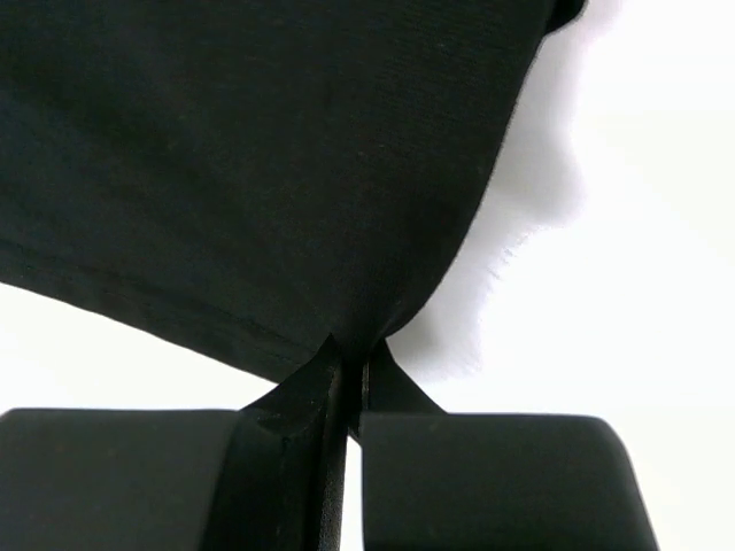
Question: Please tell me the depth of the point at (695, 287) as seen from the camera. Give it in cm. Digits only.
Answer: 13.2

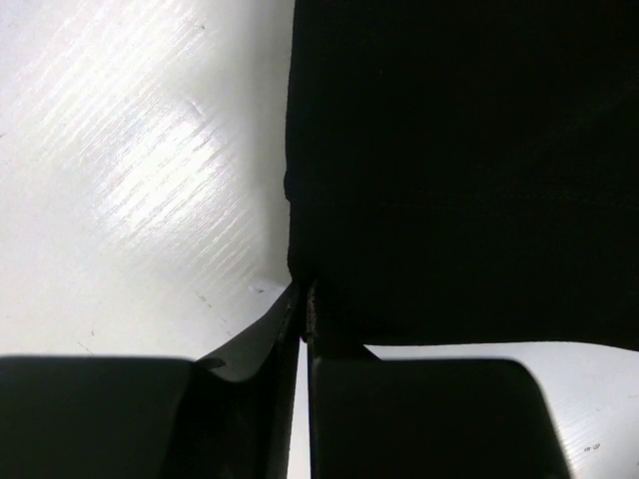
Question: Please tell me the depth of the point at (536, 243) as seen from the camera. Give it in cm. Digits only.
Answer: 15.2

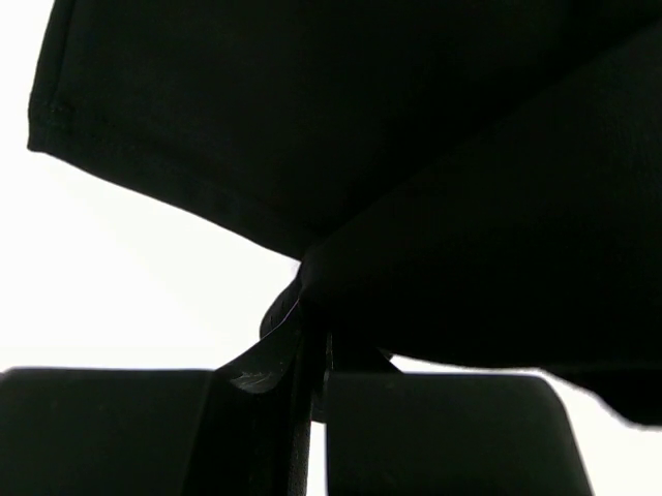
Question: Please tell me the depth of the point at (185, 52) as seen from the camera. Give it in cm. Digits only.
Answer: 15.6

